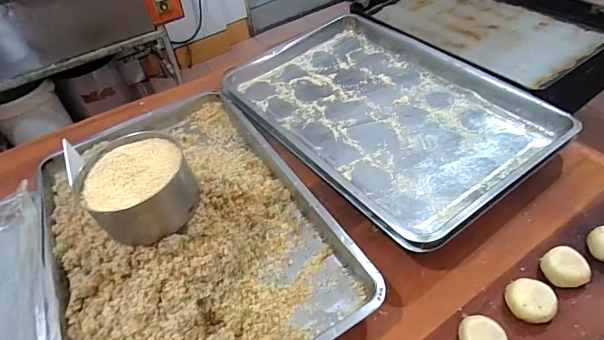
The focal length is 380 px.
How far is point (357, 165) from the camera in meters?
0.658

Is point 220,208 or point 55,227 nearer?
point 220,208

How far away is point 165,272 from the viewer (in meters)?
0.480

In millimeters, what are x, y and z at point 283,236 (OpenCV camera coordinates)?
(-29, 105, 596)

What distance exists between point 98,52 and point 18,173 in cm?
89.4

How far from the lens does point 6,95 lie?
1.493 metres

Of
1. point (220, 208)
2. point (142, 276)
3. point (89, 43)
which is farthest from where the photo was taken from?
point (89, 43)

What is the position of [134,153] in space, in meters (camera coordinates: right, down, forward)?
(-0.231, -0.022, 0.521)

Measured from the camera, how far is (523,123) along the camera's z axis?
0.687 metres

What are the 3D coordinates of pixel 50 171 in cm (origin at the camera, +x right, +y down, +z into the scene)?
(-48.0, 0.4, 72.2)

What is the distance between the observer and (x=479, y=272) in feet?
1.728

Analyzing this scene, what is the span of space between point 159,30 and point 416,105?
1317mm

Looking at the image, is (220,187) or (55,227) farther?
(55,227)

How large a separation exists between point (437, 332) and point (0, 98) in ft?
5.866

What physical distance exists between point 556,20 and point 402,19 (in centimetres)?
39.9

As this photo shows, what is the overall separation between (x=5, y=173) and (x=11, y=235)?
256mm

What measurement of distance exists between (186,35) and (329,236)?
6.326 ft

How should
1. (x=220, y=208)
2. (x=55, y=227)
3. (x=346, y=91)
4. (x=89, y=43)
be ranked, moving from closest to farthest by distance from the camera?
(x=220, y=208), (x=55, y=227), (x=346, y=91), (x=89, y=43)

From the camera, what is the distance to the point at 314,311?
506 millimetres

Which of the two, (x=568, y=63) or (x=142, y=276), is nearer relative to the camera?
(x=142, y=276)

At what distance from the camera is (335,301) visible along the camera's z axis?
51.0 centimetres

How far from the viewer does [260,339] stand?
0.485 metres

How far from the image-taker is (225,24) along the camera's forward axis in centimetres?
228.8
